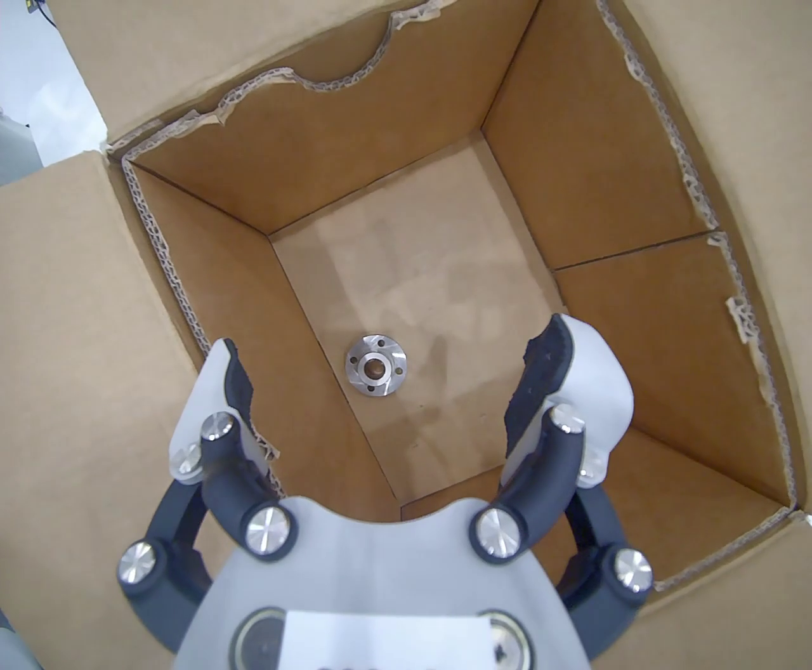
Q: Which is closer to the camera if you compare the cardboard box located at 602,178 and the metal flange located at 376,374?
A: cardboard box
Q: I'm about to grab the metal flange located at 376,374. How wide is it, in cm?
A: 5.6
